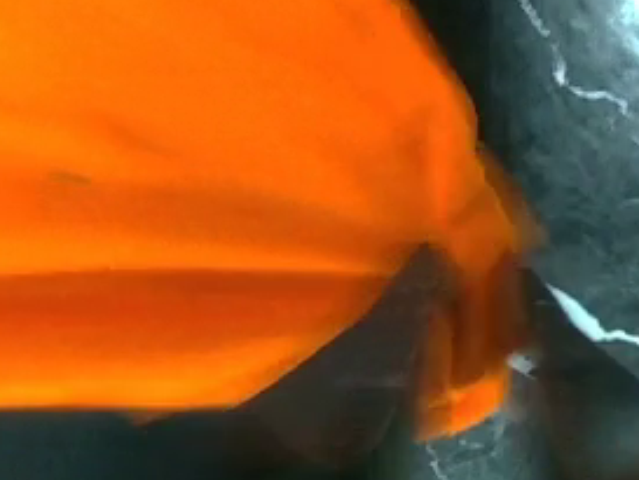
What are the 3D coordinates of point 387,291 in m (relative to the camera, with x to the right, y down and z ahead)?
(0.009, 0.007, 0.124)

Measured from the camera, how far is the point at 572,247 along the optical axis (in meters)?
0.148

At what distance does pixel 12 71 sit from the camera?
0.463 feet

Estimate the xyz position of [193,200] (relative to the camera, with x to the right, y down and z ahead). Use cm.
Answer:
(-1.9, -0.6, 14.7)

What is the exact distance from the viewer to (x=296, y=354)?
6.15 inches

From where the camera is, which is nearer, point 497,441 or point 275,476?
point 275,476

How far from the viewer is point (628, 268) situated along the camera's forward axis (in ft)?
0.489

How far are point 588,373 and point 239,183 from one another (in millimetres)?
71

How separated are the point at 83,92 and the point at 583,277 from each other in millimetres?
84

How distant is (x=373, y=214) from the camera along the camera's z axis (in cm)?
14.6

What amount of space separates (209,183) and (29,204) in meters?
0.028

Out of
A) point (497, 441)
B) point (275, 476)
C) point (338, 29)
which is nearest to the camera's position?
point (275, 476)

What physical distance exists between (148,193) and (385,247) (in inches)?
1.47

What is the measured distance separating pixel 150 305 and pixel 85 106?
1.32 inches

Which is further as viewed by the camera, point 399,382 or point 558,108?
point 558,108

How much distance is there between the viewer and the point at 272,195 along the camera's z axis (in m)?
0.146

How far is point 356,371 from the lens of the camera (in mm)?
95

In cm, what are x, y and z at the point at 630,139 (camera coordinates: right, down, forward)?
(4.9, -1.6, 13.8)

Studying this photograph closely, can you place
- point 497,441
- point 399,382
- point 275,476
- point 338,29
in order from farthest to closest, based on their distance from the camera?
1. point 497,441
2. point 338,29
3. point 399,382
4. point 275,476

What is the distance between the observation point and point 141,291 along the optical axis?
15.4cm

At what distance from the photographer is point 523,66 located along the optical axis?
0.443ft

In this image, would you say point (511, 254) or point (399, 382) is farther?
point (511, 254)
